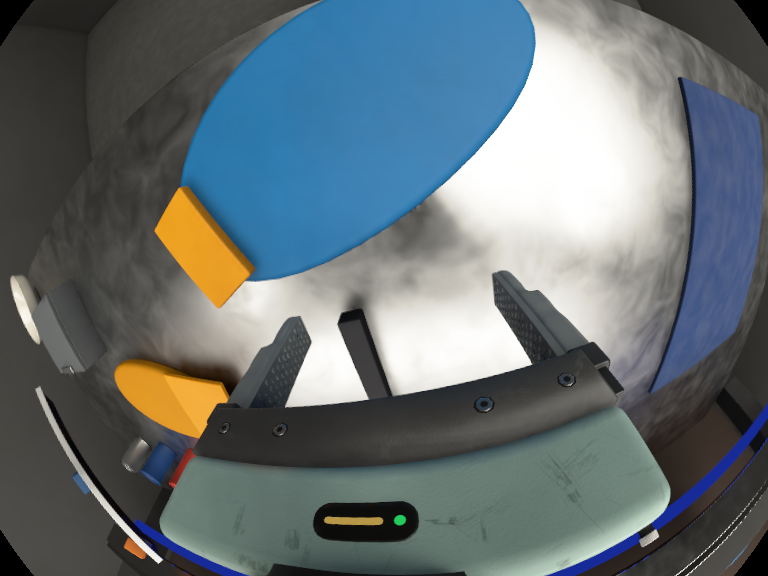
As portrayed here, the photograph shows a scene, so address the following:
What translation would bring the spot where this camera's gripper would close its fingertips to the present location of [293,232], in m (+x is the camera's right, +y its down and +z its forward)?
(-0.069, -0.051, 0.026)

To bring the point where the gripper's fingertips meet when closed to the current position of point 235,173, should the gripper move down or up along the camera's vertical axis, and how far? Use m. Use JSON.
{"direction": "up", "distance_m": 0.093}

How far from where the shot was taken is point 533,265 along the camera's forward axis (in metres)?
0.208

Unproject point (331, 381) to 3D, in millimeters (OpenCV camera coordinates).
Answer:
(-54, 96, 267)

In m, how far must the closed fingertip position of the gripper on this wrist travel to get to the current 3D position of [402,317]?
0.082

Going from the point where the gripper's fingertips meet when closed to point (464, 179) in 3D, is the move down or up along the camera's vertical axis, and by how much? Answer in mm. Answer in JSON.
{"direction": "up", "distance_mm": 92}

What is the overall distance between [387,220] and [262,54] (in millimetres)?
151

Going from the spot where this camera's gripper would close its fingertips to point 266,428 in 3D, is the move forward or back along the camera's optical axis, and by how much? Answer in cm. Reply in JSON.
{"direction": "back", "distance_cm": 9.0}

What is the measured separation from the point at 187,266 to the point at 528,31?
12.18 inches

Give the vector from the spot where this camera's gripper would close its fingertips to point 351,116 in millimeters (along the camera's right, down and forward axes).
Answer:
(-27, -119, -6)

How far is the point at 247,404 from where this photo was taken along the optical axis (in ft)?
0.299

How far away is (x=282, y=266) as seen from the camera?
0.619ft

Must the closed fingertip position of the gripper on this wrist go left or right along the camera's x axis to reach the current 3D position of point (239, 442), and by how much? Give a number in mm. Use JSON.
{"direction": "left", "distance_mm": 46}

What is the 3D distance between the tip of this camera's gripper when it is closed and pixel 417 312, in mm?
81

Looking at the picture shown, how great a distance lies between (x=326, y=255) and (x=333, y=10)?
0.581 feet

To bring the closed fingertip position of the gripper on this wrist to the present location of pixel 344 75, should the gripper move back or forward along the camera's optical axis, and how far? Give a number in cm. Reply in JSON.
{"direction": "back", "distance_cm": 1.8}

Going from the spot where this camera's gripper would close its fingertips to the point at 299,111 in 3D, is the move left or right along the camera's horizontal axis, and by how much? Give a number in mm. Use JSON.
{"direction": "left", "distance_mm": 61}

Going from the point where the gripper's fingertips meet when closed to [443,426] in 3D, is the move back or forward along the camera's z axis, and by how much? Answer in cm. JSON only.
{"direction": "back", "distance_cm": 10.0}

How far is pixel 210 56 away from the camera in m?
0.138

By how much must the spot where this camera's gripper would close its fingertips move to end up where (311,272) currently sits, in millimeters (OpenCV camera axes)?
(-66, -25, 66)
